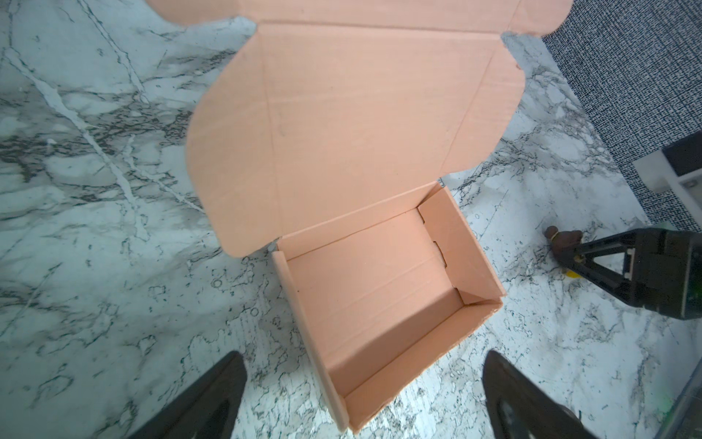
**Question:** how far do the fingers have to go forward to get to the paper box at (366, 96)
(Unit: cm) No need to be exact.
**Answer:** about 6 cm

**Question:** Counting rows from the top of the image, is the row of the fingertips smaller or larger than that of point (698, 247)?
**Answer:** larger

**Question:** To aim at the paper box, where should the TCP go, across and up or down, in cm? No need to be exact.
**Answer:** 0 cm right and 9 cm up

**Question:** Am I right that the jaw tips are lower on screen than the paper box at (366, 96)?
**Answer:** yes

